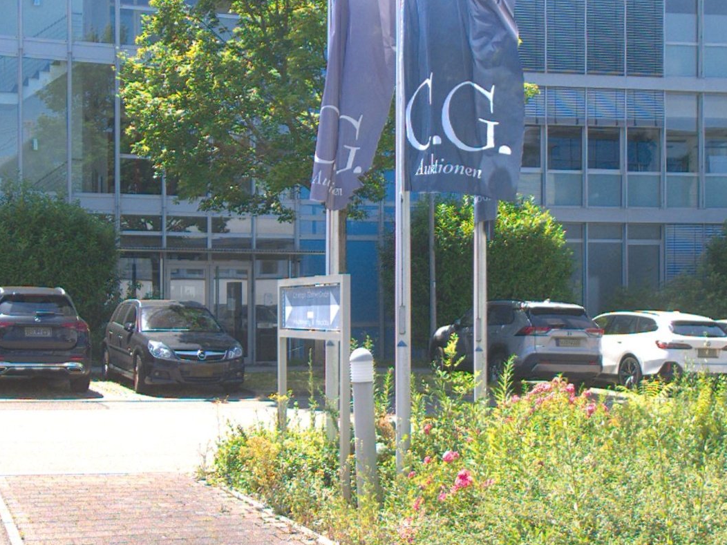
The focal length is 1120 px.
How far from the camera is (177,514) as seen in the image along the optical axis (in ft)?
26.0

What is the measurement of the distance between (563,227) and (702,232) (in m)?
7.42

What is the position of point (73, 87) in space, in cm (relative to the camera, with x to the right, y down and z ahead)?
(-721, -439, 2740)

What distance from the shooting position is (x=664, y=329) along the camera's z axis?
21.1m

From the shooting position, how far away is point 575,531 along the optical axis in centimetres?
514

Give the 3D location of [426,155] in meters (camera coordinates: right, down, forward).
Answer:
(0.46, -0.82, 8.32)

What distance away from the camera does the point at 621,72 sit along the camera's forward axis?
32.5 m

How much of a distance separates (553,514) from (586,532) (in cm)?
16

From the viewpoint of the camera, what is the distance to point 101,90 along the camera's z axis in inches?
1179

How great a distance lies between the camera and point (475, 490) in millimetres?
6110

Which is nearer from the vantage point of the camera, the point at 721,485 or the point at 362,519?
the point at 721,485

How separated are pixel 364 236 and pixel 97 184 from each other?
825 centimetres

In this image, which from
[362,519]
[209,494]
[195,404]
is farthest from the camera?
[195,404]

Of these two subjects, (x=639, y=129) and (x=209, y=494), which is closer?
(x=209, y=494)

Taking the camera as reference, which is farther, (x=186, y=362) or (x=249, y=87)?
(x=249, y=87)

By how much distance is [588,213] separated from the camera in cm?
3202

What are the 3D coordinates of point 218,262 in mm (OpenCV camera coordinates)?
(-4420, -307, 33607)

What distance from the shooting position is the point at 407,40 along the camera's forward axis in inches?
337

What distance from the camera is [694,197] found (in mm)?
33074

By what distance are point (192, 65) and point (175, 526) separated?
15273 millimetres

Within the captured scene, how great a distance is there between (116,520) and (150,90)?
1512 cm

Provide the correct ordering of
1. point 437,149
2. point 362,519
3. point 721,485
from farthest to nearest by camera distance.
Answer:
point 437,149, point 362,519, point 721,485

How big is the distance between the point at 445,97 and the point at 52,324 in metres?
10.6
